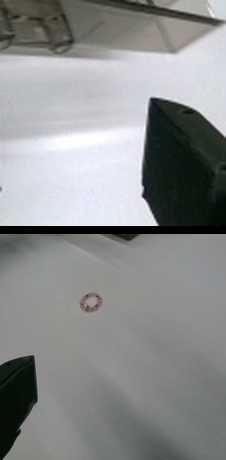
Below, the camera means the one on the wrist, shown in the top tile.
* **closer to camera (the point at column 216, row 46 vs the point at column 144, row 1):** the point at column 144, row 1
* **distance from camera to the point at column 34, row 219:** 17.9 centimetres
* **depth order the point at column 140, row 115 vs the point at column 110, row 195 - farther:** the point at column 140, row 115
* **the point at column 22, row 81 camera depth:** 20.4 centimetres
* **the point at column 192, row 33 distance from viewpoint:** 22.1 centimetres
